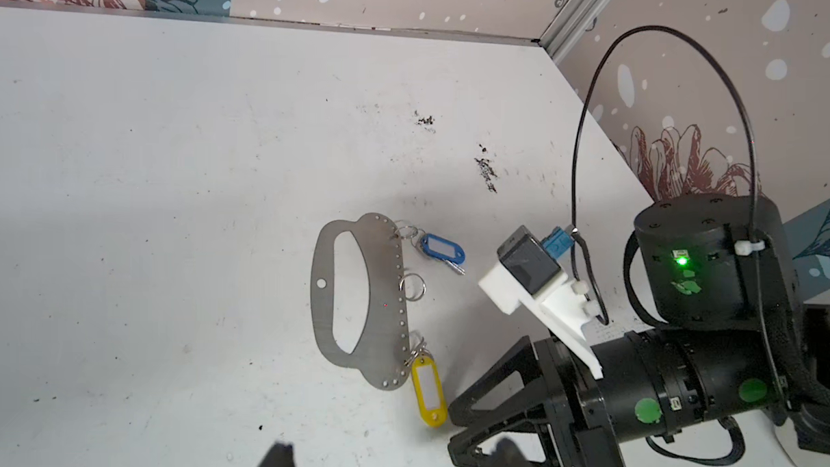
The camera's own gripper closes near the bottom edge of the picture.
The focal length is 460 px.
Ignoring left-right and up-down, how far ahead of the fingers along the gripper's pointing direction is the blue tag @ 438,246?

Approximately 31.7 cm

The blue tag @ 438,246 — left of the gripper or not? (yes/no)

No

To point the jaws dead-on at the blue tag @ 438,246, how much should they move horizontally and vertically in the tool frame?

Right by 5.2 cm / down by 15.3 cm

